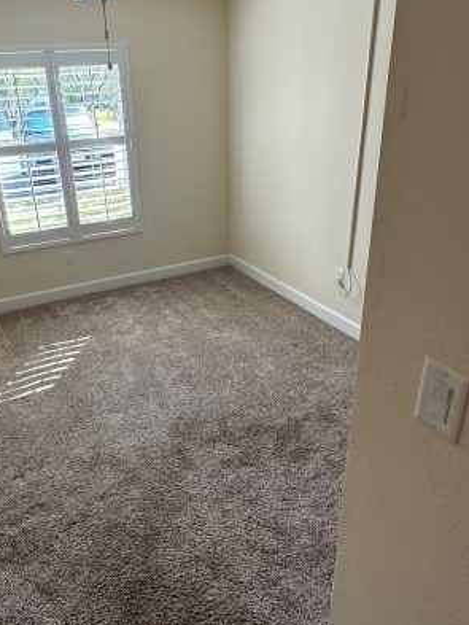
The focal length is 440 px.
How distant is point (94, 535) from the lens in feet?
5.54

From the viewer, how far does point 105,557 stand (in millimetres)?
1616

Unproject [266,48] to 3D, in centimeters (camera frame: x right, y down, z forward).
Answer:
(21, -192, 307)

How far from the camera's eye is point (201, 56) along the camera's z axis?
3.34 meters

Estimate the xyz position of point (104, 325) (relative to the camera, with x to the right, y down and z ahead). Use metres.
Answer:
(-0.99, 0.08, 3.14)

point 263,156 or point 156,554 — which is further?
point 263,156

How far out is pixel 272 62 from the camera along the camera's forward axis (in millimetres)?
3059

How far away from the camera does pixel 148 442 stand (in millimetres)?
2143

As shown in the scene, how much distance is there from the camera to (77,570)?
1565mm

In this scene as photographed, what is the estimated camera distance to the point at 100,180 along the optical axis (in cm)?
329

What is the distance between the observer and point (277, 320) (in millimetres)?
3276

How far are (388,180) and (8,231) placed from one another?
3.13 meters

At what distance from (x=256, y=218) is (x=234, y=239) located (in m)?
0.42

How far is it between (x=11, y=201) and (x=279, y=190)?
2048mm

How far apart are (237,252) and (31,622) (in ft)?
10.5

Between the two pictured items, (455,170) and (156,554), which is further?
(156,554)

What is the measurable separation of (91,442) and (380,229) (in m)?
1.84

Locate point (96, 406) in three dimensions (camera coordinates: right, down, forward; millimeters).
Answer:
(-782, 506, 2360)

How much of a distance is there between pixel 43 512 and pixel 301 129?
273cm

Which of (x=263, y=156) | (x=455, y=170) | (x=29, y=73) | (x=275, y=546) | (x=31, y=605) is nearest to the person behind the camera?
(x=455, y=170)

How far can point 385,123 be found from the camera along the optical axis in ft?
2.23

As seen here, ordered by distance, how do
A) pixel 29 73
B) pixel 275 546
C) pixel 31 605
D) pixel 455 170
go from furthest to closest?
pixel 29 73, pixel 275 546, pixel 31 605, pixel 455 170

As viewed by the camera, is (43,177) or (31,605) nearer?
(31,605)
